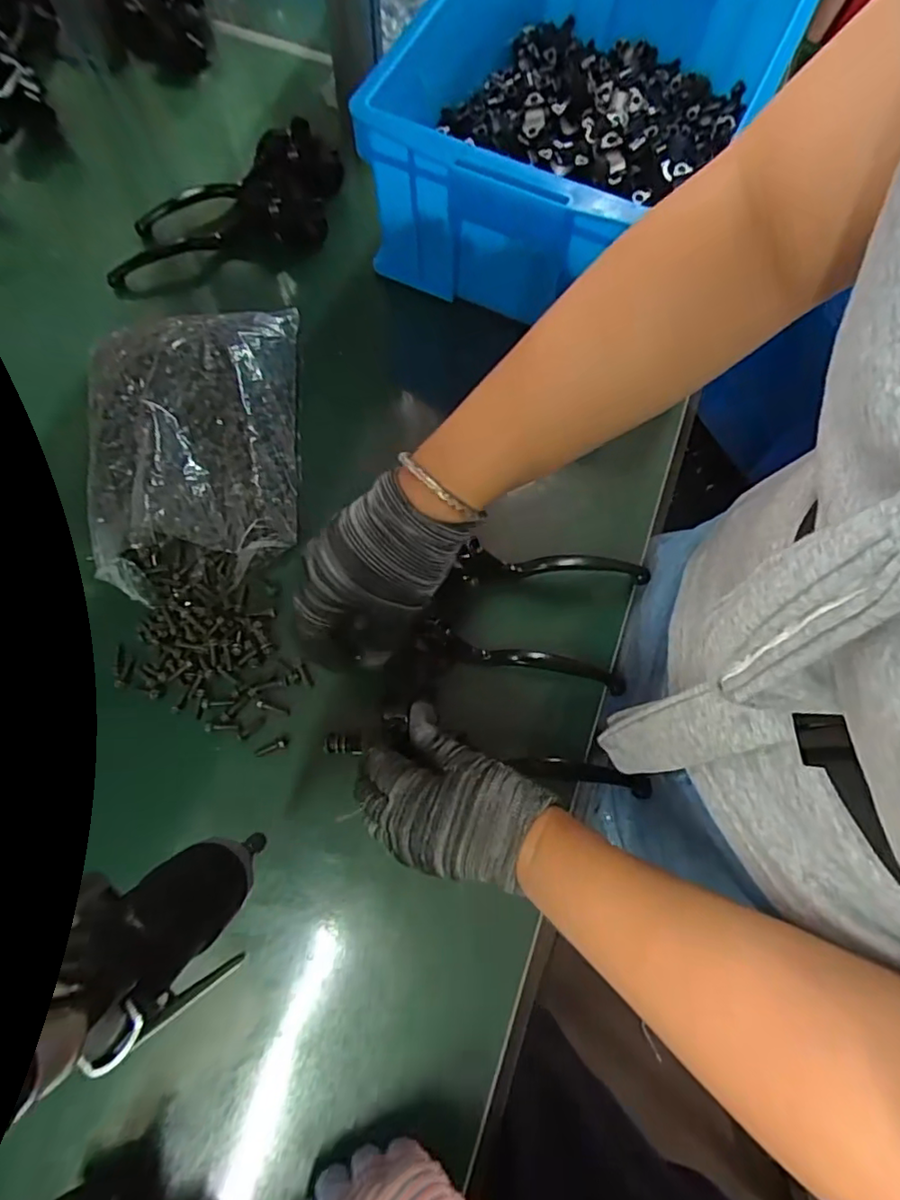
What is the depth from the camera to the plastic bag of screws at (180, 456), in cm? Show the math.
Edges: (146, 324), (146, 606)
Actual size across the view ≈ 24.9 cm
Apparent size = 606 - 324 = 282 px
Focal length ≈ 590 px
Distance = focal length · actual size / apparent size = 590 · 24.9 / 282 = 52.1 cm
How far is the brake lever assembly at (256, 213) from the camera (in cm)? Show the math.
Edges: (120, 295), (336, 149)
Actual size across the view ≈ 26.8 cm
Apparent size = √((336 - 120)² + (295 - 149)²) = 261 px
Distance = focal length · actual size / apparent size = 590 · 26.8 / 261 = 60.6 cm
